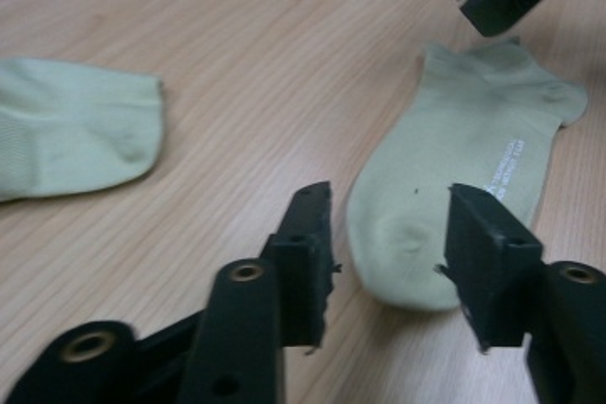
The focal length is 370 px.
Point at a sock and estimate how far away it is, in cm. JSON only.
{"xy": [472, 135], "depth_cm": 18.8}
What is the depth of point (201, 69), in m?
0.212
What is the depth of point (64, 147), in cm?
16.2
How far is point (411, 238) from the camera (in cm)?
15.0
